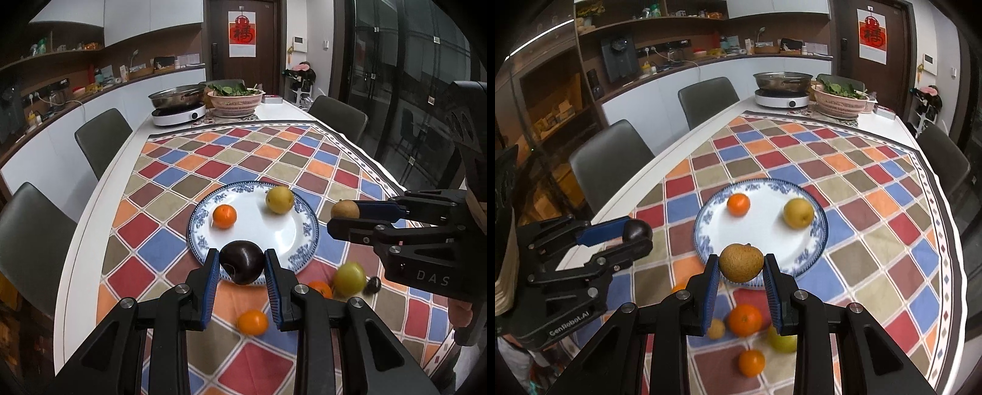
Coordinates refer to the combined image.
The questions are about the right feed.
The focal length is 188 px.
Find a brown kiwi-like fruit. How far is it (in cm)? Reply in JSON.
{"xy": [741, 263], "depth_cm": 10.9}
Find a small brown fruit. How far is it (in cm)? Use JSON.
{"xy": [715, 328], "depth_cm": 18.7}
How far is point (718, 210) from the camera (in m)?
0.335
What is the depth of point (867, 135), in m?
0.513
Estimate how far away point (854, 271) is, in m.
0.231
